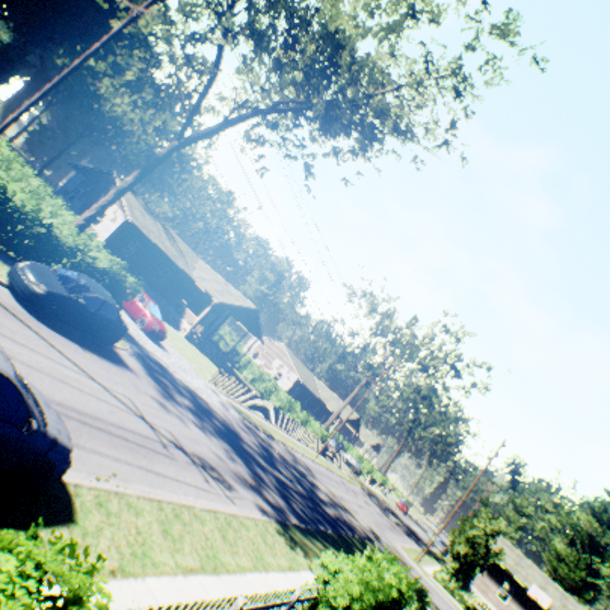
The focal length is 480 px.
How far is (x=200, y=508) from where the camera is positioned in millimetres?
12922

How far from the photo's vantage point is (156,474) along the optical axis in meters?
12.7

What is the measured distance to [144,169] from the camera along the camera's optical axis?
2233cm

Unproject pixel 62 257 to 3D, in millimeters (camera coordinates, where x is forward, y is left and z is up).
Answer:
(19871, 10127, 2096)

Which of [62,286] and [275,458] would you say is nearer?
[62,286]

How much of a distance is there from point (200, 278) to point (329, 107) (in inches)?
1158

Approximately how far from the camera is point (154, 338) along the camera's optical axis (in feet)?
101

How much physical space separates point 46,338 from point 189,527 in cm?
704

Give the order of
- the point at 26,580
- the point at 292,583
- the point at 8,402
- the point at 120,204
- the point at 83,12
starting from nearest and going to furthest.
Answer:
the point at 26,580, the point at 8,402, the point at 292,583, the point at 120,204, the point at 83,12

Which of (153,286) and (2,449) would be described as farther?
(153,286)

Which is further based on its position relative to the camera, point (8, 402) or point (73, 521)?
point (73, 521)

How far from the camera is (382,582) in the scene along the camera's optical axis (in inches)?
567

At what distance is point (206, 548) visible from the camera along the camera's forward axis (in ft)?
36.9

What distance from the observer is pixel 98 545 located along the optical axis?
8.10m

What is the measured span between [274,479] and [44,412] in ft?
57.9

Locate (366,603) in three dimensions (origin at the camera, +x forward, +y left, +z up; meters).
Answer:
(10.98, -1.25, -6.07)

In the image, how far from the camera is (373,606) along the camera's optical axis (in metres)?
12.5

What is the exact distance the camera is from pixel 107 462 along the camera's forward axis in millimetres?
11056

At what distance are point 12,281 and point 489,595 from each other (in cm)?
5254

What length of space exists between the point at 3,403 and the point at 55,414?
165 cm

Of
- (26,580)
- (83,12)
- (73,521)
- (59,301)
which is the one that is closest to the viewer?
(26,580)

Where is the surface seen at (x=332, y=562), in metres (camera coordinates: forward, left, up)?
(11.34, -0.59, -5.47)

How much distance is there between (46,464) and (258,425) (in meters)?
27.8
